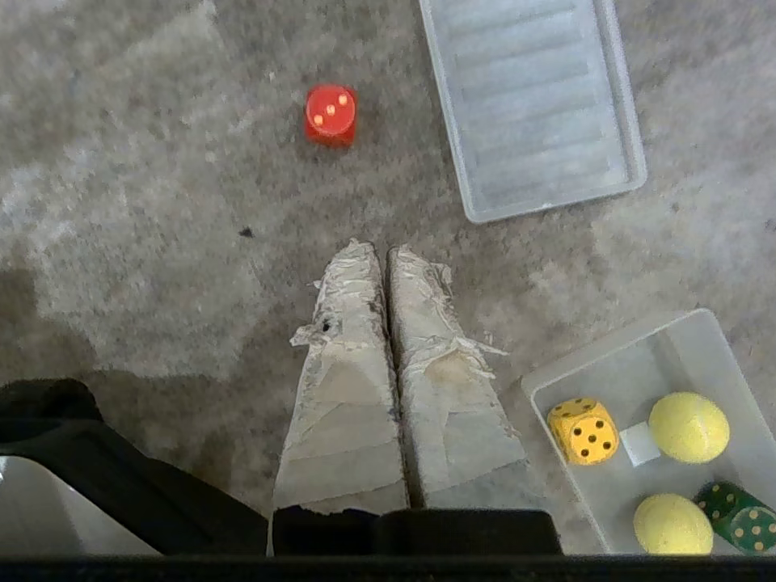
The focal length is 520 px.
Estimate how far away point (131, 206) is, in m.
0.56
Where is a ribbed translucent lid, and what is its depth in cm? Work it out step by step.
Location: (533, 105)
Edges: (443, 113), (627, 74)
Span in pixels = √((627 - 443)² + (113 - 74)²) = 188 px
True span ≈ 18.2 cm
Distance from the camera = focal length · true span / span in pixels = 520 · 18.2 / 188 = 50.3 cm
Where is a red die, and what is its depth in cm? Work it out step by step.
Location: (331, 115)
Edges: (305, 115), (356, 115)
Span in pixels = 356 - 305 = 51 px
True span ≈ 4.8 cm
Distance from the camera = focal length · true span / span in pixels = 520 · 4.8 / 51 = 48.9 cm
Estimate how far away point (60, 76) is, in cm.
55.8
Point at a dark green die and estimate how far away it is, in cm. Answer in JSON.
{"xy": [739, 516], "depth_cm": 47.9}
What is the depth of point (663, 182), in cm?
52.0
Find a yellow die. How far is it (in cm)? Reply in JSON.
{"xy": [582, 431], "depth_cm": 48.9}
